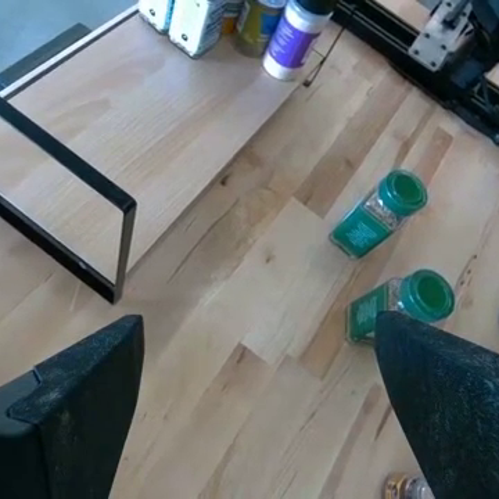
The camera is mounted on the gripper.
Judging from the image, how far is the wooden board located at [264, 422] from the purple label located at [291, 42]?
Around 38.9 centimetres, point to point.

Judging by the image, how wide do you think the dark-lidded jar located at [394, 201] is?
Close to 4.3 centimetres.

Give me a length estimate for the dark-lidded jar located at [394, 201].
Around 11.0 centimetres, longest side.

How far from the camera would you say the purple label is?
It's 48.2 centimetres away.

